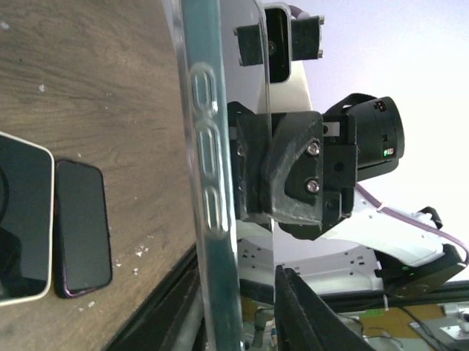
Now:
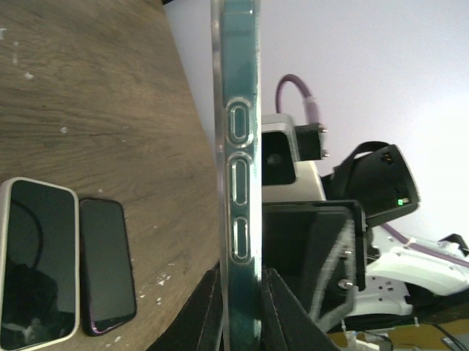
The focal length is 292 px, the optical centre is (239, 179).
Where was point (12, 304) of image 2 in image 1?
out of view
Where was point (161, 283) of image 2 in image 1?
[139, 254]
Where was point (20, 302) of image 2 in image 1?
out of view
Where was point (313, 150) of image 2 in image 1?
moved
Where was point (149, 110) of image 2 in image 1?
[134, 80]
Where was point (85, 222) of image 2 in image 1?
[62, 184]
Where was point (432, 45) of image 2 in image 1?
[421, 37]
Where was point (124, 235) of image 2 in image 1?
[102, 202]
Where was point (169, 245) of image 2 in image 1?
[149, 218]
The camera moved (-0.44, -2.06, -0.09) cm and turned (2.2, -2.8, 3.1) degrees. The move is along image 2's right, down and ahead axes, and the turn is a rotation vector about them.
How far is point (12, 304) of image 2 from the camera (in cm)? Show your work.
Match in image 1: out of view, so can't triangulate
Depth ≈ 23.7 cm
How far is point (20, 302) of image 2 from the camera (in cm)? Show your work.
Match in image 1: out of view, so can't triangulate
Depth ≈ 24.3 cm
